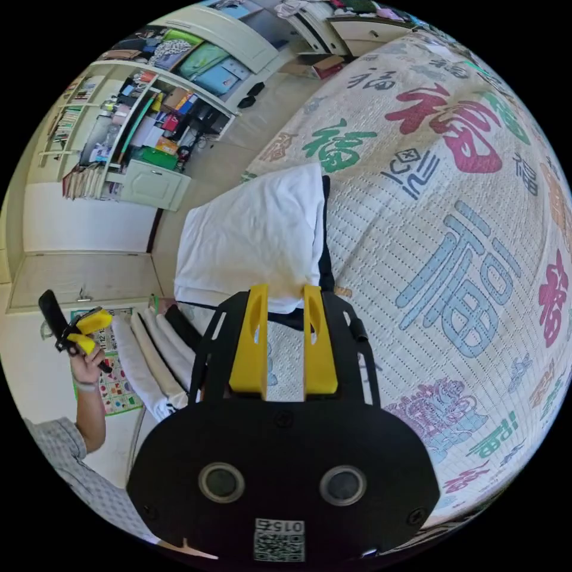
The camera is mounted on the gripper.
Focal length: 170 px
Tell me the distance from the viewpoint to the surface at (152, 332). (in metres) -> 0.388
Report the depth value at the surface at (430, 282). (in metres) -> 0.158
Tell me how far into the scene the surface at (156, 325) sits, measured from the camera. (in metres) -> 0.414
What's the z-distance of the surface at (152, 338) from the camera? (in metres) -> 0.378
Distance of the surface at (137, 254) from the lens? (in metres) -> 2.176
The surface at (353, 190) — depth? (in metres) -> 0.207
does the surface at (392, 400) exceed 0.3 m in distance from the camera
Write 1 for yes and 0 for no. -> 0
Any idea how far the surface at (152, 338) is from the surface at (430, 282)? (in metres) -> 0.611
